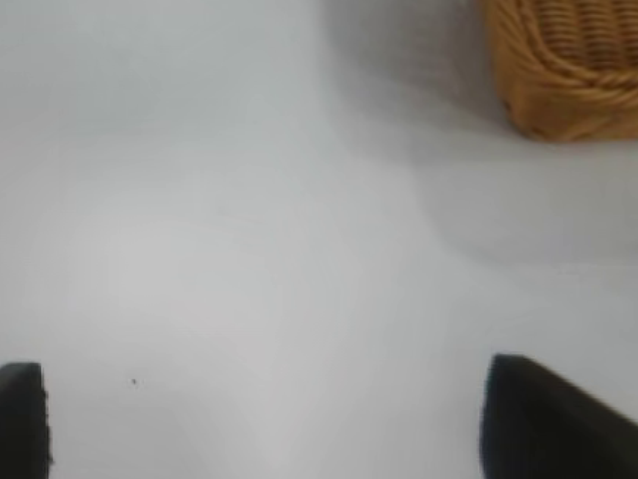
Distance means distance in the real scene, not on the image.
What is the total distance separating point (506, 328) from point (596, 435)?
0.281 m

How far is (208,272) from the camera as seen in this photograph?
0.364 meters

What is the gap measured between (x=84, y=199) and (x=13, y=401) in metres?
0.282

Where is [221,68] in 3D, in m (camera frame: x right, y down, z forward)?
(-0.054, -0.094, 0.418)

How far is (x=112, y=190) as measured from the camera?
1.242 feet

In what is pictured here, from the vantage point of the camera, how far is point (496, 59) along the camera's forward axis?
377 mm

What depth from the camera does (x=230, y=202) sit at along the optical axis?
0.383 metres

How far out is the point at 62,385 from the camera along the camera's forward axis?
1.093 feet

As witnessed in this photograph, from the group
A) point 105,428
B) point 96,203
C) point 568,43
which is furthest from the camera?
point 568,43

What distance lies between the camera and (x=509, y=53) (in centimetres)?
34.3

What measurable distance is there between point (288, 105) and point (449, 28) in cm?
10.7

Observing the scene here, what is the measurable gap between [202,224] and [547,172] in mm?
182

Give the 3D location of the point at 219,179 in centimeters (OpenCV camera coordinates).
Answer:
(-5.1, -3.1, 38.7)

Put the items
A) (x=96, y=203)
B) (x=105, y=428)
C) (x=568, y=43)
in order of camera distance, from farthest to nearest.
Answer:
1. (x=568, y=43)
2. (x=96, y=203)
3. (x=105, y=428)

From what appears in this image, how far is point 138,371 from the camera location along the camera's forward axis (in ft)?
1.114

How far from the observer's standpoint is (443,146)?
1.341ft

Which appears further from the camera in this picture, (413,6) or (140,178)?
(413,6)

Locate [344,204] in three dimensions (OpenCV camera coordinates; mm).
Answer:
(13, -18, 388)

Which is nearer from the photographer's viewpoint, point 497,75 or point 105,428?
point 105,428

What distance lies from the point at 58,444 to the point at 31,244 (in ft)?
0.323

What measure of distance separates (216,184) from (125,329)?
0.089 meters

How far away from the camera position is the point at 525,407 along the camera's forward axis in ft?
0.358

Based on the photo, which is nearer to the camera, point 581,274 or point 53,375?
point 53,375
